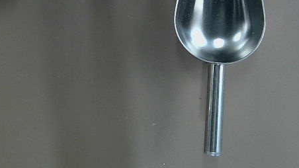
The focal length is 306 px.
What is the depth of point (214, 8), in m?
0.34
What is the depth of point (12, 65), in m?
0.36
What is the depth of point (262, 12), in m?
0.33
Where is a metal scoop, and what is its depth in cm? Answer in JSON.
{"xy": [219, 2], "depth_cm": 34.4}
